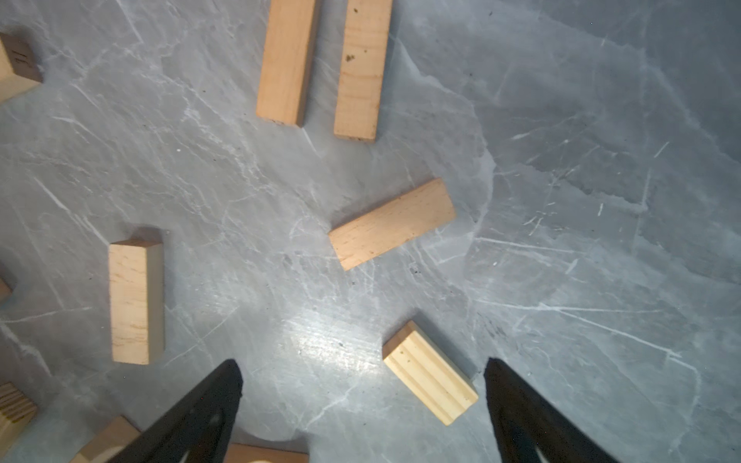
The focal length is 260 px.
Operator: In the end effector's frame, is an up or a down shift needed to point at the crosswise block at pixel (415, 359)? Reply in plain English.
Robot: Move down.
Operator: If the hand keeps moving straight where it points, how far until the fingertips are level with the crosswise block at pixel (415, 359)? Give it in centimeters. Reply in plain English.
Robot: 4.9 centimeters forward.
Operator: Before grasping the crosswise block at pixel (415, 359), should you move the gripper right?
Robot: yes
